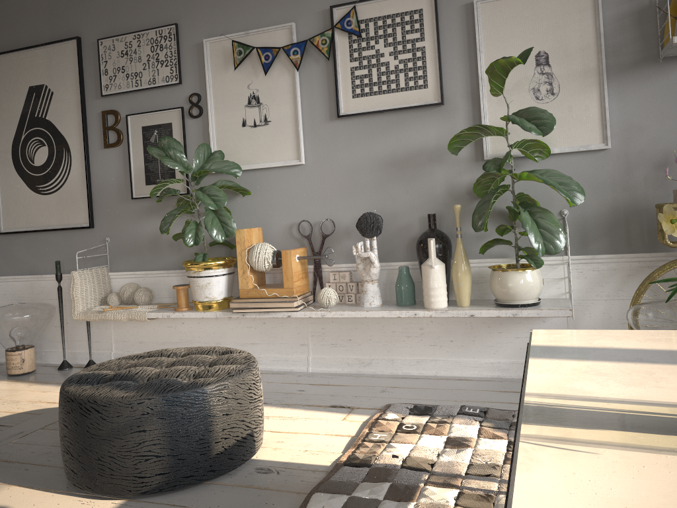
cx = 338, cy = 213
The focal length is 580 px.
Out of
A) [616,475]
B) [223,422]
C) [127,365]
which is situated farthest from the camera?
[127,365]

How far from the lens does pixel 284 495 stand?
6.07ft

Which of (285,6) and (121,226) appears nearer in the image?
(285,6)

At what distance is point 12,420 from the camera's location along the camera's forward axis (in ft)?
9.10

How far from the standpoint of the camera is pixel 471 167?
2.97 meters

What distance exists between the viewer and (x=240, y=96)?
3380 millimetres

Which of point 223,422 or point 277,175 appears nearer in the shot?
point 223,422

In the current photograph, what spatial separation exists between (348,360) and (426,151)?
1.21 metres

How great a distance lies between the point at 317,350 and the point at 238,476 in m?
1.31

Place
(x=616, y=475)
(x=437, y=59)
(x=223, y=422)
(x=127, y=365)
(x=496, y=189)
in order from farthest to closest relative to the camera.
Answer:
(x=437, y=59), (x=496, y=189), (x=127, y=365), (x=223, y=422), (x=616, y=475)

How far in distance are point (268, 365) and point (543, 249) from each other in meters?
1.71

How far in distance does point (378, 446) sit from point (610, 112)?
1.85 metres

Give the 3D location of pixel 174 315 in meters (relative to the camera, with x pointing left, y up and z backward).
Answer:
(0.91, -0.56, -3.24)

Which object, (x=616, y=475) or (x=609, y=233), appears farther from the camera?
(x=609, y=233)

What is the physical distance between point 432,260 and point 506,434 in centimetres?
85

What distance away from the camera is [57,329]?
3.91m

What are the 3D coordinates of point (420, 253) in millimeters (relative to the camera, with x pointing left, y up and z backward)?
(-408, -196, -2897)

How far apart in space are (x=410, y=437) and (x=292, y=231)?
1.45 metres

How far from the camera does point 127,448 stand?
1.86m

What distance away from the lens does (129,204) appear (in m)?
3.69

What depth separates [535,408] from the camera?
1041 millimetres

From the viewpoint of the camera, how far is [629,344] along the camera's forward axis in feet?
4.72

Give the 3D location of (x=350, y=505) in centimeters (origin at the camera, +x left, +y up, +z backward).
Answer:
(-3, -85, -170)
